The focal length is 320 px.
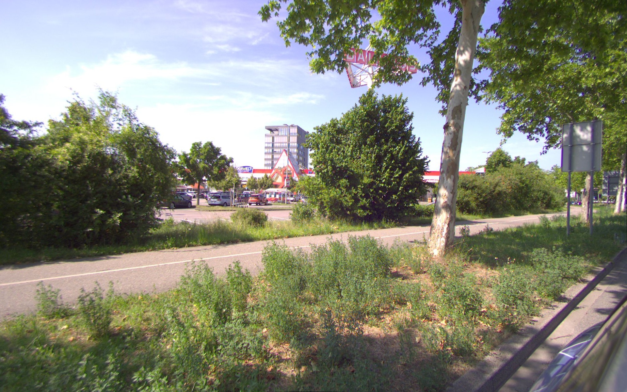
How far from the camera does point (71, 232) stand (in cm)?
781

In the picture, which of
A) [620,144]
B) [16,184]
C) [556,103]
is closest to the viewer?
[16,184]

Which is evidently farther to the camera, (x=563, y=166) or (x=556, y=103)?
(x=556, y=103)

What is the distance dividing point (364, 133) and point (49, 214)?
13.1m

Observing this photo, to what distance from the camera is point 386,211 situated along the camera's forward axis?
52.0 feet

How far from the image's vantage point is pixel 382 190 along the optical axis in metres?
15.7

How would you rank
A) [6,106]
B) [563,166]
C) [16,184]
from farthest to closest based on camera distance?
[563,166] → [6,106] → [16,184]

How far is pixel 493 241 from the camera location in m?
9.90

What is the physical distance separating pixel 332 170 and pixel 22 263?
35.9 ft

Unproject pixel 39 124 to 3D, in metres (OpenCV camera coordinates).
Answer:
(-6.84, -1.66, 8.20)

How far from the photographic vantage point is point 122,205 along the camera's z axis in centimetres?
859

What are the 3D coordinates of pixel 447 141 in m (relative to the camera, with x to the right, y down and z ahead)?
(2.73, -0.97, 6.43)

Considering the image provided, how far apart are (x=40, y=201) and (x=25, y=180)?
64cm

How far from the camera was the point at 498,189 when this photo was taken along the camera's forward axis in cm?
2630

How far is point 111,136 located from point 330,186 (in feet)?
28.9

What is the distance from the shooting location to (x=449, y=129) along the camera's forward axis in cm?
640

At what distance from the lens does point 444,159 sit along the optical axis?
645cm

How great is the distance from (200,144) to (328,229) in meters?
26.5

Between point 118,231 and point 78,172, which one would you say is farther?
point 118,231

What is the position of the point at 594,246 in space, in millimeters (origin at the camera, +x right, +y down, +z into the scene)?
(6944, 1280, 7902)

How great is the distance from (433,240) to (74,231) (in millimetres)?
8273

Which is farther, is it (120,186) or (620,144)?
(620,144)

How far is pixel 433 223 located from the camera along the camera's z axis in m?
6.65
